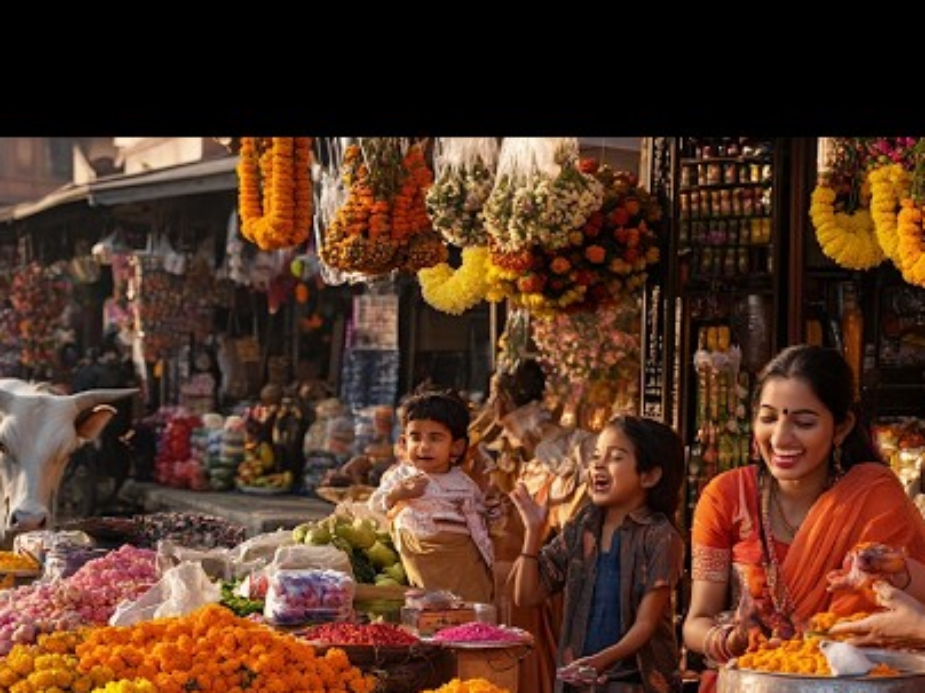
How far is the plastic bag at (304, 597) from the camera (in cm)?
584.4
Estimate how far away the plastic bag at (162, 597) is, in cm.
605.9
